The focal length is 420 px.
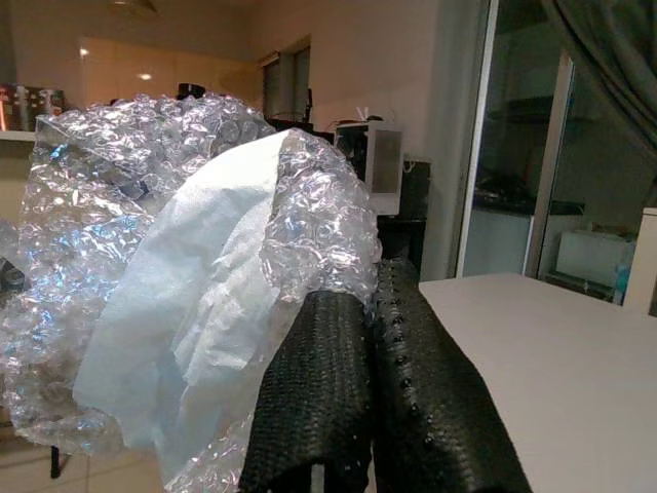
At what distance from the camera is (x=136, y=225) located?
12.0 centimetres

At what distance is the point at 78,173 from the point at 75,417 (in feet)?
0.229

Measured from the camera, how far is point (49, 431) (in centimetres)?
11.4

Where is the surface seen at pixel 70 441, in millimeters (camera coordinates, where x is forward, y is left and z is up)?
(114, 72, -55)

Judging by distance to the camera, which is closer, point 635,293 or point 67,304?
point 67,304

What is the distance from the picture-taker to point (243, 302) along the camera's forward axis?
3.94 inches

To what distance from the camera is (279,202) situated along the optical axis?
109 millimetres

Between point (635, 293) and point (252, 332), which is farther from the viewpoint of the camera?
point (635, 293)

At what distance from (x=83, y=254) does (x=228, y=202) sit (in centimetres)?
4.7

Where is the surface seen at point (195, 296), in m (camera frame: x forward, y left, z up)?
(0.108, 0.035, -0.014)

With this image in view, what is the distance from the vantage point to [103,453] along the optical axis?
0.374ft

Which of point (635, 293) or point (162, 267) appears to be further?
point (635, 293)

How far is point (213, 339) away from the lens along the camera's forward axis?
101mm

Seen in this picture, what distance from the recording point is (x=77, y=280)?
116 millimetres

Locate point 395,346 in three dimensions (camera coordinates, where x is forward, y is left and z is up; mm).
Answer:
(66, -11, -17)

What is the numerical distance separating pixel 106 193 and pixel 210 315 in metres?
0.053

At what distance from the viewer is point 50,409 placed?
0.113 meters

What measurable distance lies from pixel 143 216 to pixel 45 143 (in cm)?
3.7

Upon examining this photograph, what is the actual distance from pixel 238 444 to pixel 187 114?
9.5 centimetres

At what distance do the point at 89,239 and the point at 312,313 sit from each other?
83 millimetres

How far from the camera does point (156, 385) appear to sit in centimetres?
10.8
